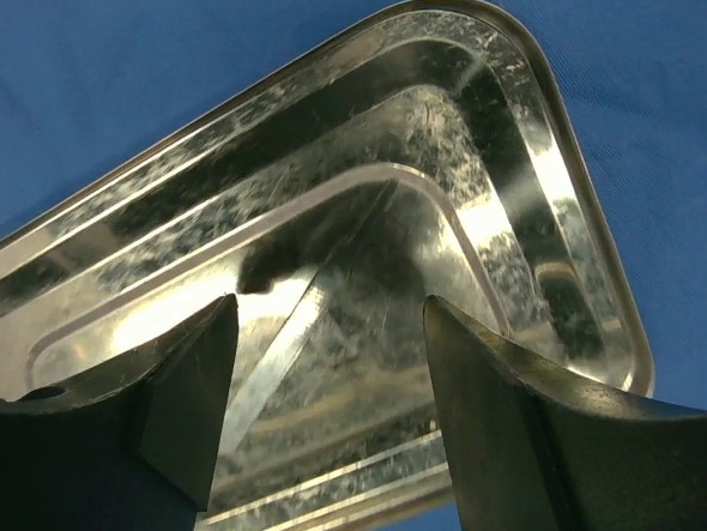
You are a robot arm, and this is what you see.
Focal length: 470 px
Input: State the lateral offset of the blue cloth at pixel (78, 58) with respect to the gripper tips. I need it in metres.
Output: Left 0.075 m.
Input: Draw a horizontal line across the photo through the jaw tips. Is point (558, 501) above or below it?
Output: Below.
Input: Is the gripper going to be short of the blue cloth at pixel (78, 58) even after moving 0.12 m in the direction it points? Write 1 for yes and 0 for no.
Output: 0
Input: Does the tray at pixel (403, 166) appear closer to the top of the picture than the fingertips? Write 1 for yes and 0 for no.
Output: 1.
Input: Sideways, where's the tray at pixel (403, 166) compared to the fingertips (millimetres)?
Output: Right 23 mm.
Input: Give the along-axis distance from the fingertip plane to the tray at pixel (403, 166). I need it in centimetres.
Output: About 3.3 cm.
